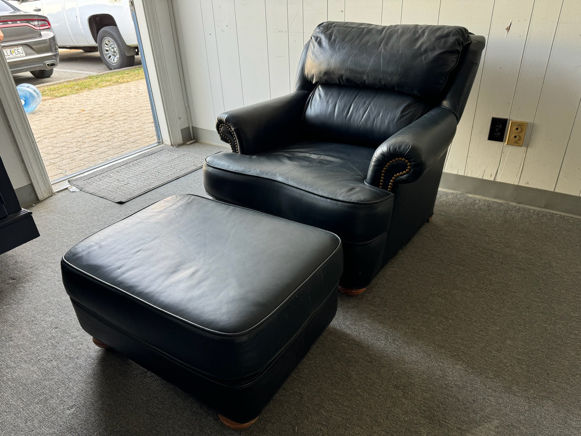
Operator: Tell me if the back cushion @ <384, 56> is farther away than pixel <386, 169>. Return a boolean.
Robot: True
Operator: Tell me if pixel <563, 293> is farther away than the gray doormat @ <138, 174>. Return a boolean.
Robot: False
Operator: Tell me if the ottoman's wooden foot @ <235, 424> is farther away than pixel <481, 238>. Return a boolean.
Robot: False
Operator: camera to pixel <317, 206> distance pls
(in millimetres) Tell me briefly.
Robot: The depth of pixel <317, 206> is 1665 mm.
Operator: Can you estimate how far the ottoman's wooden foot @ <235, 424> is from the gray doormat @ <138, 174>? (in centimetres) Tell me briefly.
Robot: As the crow flies, the gray doormat @ <138, 174> to the ottoman's wooden foot @ <235, 424> is 163 cm.
